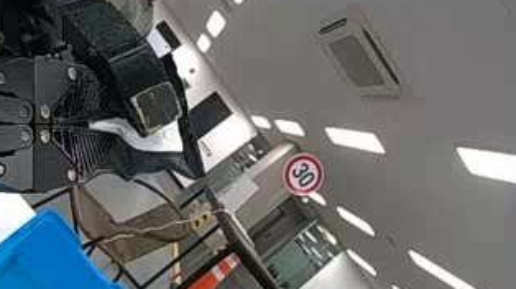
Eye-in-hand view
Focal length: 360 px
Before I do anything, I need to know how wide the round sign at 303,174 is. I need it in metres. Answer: 0.42
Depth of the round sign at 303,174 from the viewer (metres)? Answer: 3.80
